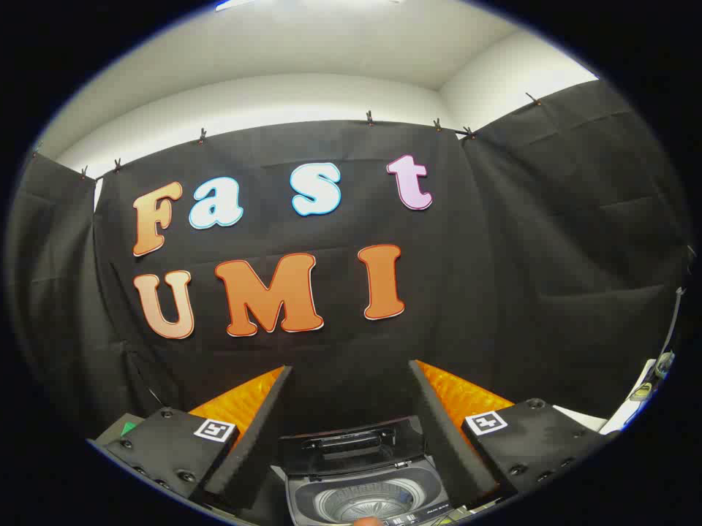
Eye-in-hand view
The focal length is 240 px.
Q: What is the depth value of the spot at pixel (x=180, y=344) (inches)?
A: Close to 26.5 inches.
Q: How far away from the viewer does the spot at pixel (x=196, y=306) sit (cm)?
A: About 70.4 centimetres from the camera.
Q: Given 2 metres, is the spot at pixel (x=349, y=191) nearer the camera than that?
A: Yes.
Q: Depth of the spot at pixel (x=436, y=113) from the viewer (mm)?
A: Close to 1221 millimetres.
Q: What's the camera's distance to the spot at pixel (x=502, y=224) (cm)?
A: 95.6 centimetres or so.
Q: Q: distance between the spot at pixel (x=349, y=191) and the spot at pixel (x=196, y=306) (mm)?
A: Estimated: 779 millimetres.
